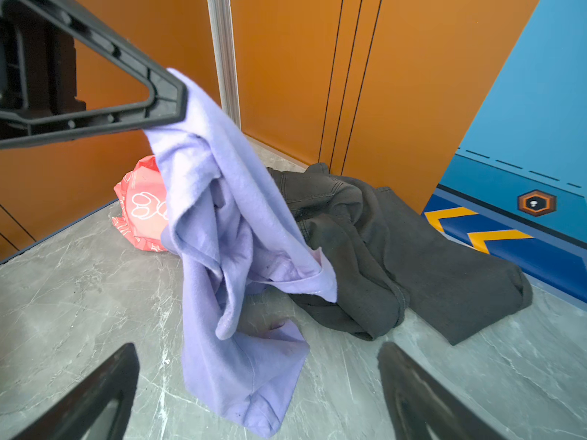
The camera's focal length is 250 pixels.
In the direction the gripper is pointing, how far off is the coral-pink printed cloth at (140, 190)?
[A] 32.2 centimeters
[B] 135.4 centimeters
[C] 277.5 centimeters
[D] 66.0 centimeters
A
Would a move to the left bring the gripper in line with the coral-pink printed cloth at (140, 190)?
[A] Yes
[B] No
A
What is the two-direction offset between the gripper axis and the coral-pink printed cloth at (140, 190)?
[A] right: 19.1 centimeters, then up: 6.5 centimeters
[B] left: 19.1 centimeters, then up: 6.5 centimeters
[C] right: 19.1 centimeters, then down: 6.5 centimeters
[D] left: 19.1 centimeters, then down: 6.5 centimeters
D
